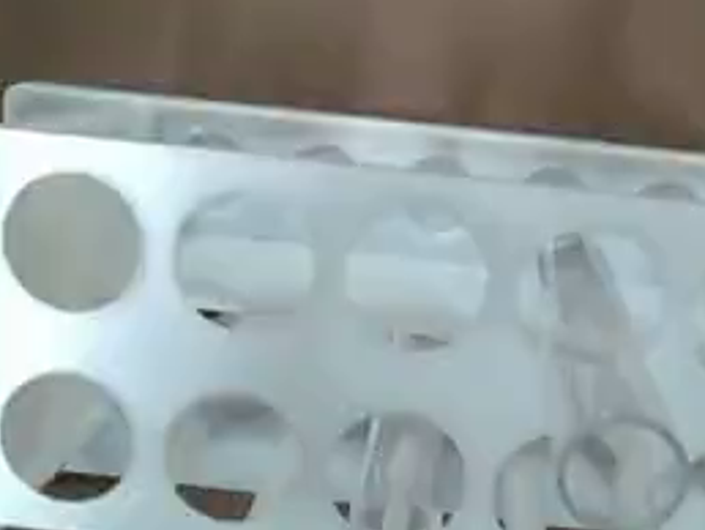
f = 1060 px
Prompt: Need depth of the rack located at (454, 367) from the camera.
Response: About 170 millimeters

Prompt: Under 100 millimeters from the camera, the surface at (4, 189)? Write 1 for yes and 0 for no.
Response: 0

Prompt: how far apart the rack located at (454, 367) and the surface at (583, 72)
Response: About 110 millimeters

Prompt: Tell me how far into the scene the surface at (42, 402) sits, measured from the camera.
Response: About 190 millimeters

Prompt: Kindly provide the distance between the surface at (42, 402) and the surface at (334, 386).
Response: About 55 millimeters

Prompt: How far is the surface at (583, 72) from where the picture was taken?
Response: About 251 millimeters

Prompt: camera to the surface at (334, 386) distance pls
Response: About 172 millimeters

